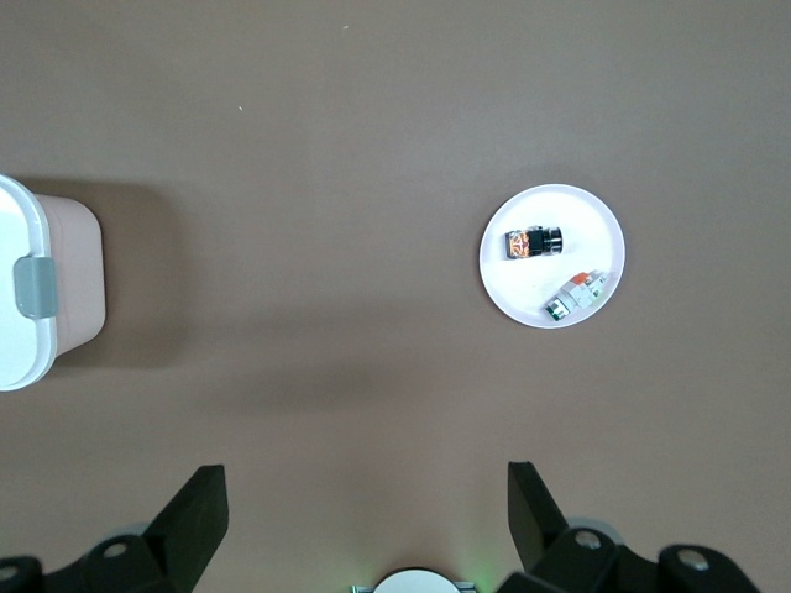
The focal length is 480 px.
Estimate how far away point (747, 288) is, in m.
0.624
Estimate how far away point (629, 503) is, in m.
0.681
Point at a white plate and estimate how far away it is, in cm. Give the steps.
Pixel: (520, 284)
Edge pixels: (480, 256), (624, 256)
Apparent size = 624 − 480 = 144 px
Physical size ≈ 18.5 cm
Distance = focal length × physical size ÷ apparent size = 480 × 18.5 ÷ 144 = 61.7 cm
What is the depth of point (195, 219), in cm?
64.2
